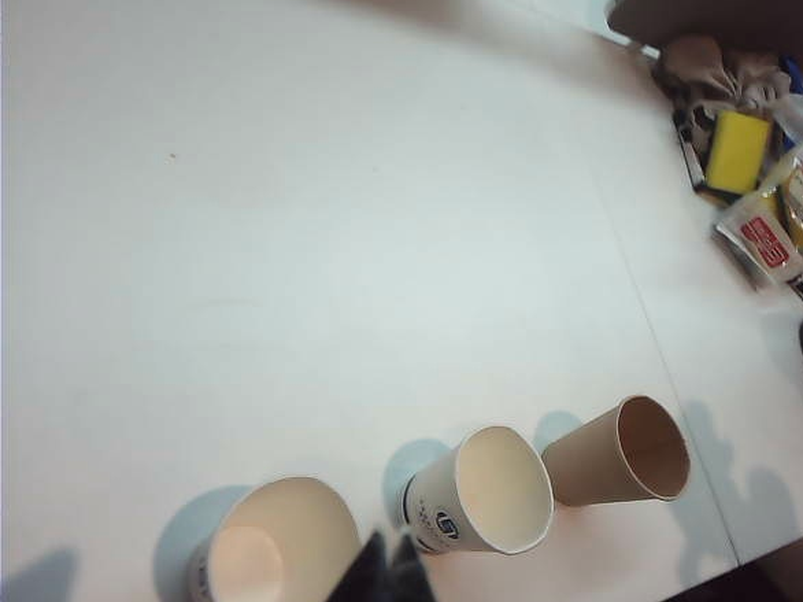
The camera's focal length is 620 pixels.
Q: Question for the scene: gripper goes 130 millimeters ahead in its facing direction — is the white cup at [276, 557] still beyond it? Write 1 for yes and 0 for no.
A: 1
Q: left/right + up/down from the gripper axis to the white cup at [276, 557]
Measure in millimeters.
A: Left by 94 millimeters / down by 223 millimeters
